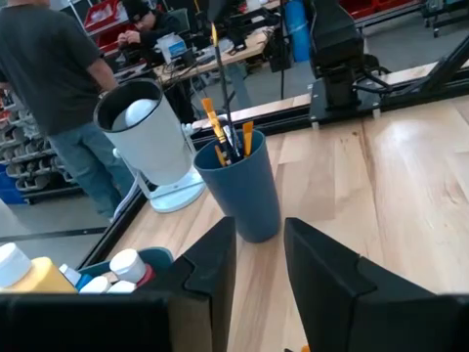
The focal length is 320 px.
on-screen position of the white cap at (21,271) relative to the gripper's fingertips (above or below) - below
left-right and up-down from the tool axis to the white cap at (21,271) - left: 17.5 centimeters, down: 9.5 centimeters
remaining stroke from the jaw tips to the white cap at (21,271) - 10.6 centimeters
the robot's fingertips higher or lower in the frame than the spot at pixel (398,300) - higher
